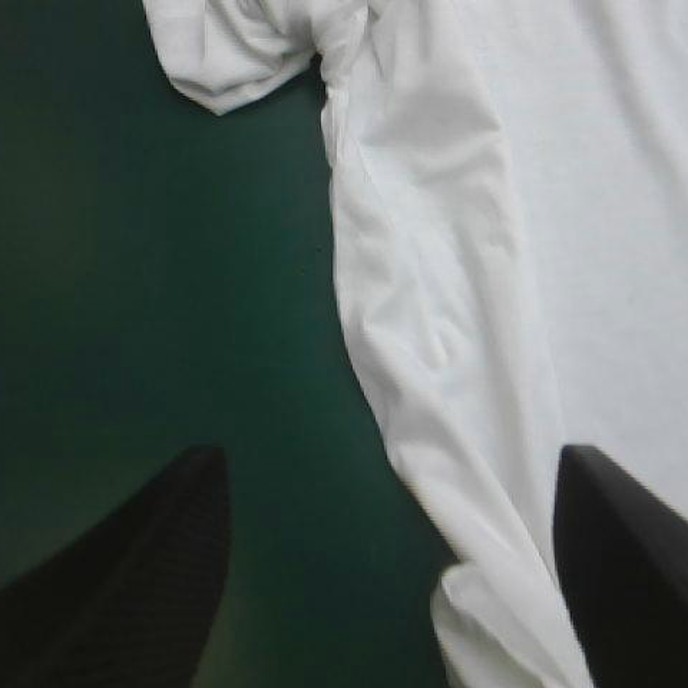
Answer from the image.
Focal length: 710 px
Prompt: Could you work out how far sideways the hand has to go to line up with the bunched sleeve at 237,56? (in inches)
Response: left 3 inches

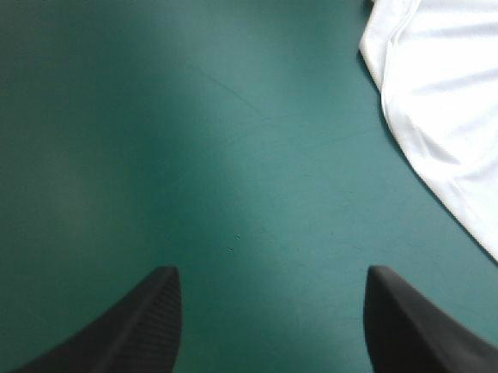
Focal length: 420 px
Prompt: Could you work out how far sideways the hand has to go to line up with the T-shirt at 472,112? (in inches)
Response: right 8 inches

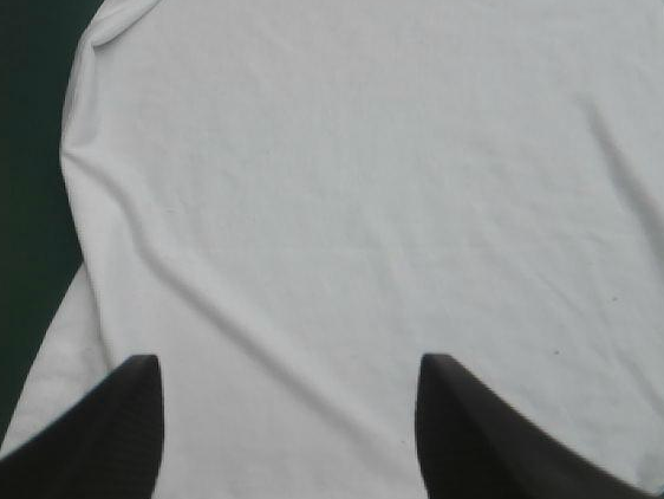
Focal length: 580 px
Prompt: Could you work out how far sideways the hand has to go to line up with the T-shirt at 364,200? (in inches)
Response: right 2 inches

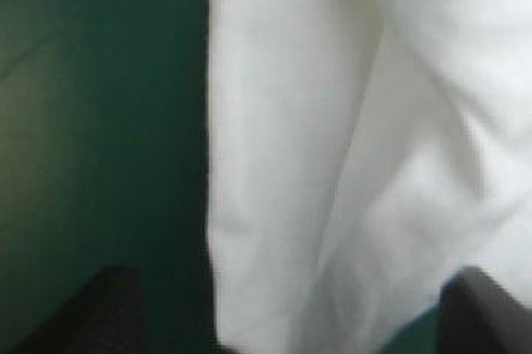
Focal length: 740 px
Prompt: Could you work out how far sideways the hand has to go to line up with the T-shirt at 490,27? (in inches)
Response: right 1 inch

